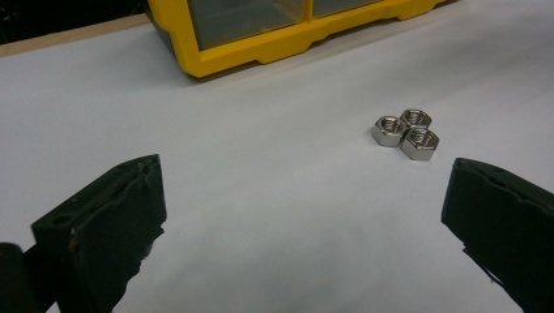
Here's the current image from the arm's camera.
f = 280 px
If a tool sweeps the silver hex nut near <416, 119> leftward in the camera image, does the silver hex nut near <416, 119> get closer to the wooden strip?
(1) yes
(2) no
(1) yes
Scanning sideways across the image, starting from which edge, left or right, would the silver hex nut near <416, 119> turn up later?
(1) right
(2) left
(2) left
If the image is given a quarter turn counterclockwise, would the steel nut near <418, 146> end up above or below the wooden strip?
(1) above
(2) below
(1) above
Which vertical line of a 3x3 composition grid lies farther from the steel nut near <418, 146>: right or left?
(1) right
(2) left
(2) left
With one ping from a sonar on the camera, would it pick up the echo off the wooden strip after the one off the steel nut near <418, 146>?
(1) no
(2) yes
(2) yes
